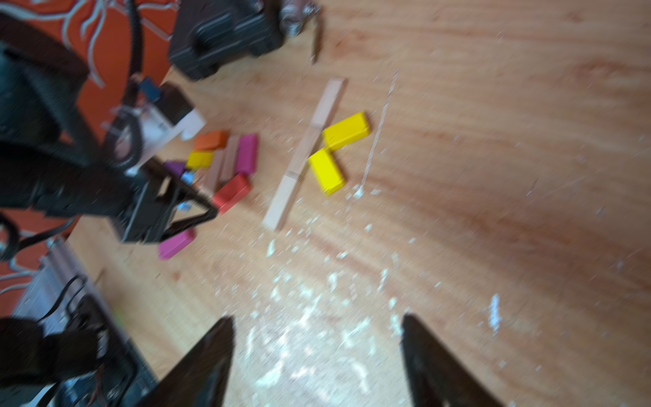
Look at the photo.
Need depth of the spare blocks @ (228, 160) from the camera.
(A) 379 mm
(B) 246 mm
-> A
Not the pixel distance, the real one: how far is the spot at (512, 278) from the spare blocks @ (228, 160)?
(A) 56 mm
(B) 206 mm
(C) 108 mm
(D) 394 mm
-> D
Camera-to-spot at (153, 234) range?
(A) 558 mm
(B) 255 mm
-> B
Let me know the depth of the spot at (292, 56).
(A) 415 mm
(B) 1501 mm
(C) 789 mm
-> A
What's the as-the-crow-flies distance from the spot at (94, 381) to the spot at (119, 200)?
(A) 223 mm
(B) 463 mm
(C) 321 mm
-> C
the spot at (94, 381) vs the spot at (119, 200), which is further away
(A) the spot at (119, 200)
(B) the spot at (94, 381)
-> B
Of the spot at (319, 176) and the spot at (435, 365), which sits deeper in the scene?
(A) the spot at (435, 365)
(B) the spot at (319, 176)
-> B
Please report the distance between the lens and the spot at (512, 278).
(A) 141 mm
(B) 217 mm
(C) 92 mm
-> B
